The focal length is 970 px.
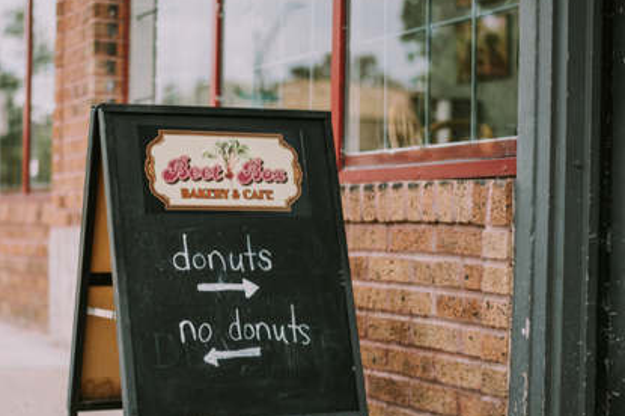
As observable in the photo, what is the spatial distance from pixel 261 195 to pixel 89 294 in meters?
0.73

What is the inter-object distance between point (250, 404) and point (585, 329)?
1.11 meters

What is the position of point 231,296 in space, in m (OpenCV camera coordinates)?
(-0.28, 0.30, 3.28)

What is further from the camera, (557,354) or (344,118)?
(344,118)

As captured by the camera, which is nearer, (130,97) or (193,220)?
(193,220)

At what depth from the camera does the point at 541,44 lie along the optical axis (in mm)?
3211

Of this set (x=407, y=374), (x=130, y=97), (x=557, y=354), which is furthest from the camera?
(x=130, y=97)

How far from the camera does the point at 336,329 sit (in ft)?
11.1

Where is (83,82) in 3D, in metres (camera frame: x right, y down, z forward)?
(-1.48, -0.82, 6.27)

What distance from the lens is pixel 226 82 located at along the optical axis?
531cm

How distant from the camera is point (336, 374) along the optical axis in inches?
132

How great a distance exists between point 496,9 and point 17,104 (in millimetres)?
5131

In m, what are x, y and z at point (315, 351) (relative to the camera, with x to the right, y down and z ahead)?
(0.01, 0.49, 3.33)

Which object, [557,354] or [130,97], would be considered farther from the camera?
[130,97]

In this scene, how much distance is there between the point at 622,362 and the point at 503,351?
1.24 ft

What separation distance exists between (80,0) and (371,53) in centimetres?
284

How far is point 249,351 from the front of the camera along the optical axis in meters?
3.25

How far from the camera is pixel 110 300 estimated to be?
3530 mm

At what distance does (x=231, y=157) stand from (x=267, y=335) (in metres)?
0.63

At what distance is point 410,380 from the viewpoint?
12.3ft

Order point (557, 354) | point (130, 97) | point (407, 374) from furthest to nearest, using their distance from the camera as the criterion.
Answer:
point (130, 97)
point (407, 374)
point (557, 354)

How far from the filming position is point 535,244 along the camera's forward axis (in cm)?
318

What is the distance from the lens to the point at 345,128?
4.29 m
